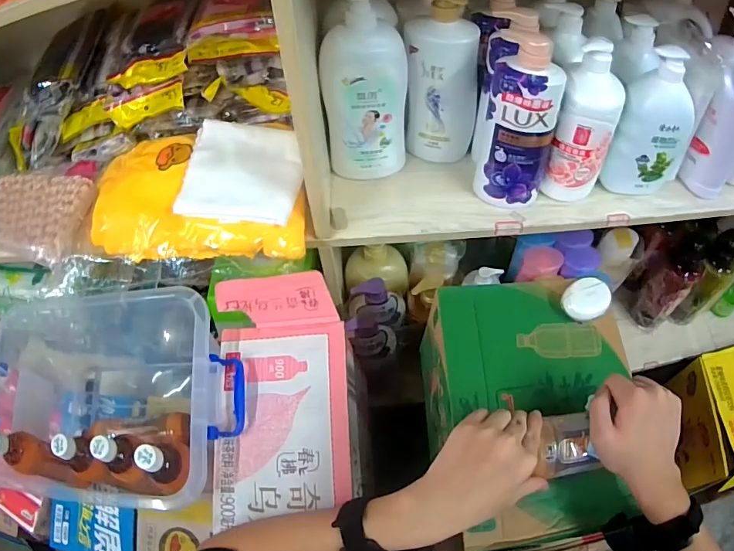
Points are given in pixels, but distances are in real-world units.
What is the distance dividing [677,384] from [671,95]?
26.32 inches

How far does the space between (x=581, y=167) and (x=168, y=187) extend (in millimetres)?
538

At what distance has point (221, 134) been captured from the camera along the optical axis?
0.593m

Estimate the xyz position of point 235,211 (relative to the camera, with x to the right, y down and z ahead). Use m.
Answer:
(-0.161, -0.076, 0.561)

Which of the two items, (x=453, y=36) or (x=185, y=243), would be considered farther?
(x=185, y=243)

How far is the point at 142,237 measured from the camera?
0.553 metres

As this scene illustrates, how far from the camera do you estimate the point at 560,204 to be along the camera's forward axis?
631 mm

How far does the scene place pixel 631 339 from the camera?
0.904 meters

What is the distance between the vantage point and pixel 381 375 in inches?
31.64

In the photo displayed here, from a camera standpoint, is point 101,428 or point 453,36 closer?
point 453,36

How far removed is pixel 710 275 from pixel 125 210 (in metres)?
1.014

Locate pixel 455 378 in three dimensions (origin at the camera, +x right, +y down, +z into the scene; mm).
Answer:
(94, 112, 499)

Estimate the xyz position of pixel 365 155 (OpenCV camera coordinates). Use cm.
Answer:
(-0.2, -15.8, 61.7)

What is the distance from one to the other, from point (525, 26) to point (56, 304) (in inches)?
33.74

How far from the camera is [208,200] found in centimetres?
56.2

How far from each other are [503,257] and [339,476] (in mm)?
580

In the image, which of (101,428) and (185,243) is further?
(101,428)

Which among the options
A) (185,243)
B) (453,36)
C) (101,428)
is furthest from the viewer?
(101,428)

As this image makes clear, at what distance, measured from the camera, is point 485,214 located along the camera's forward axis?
62.4 cm

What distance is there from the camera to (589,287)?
0.523m

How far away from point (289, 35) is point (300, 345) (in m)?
0.360

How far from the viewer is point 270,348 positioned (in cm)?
58.0

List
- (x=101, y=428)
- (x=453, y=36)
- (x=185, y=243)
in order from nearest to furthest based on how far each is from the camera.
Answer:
1. (x=453, y=36)
2. (x=185, y=243)
3. (x=101, y=428)
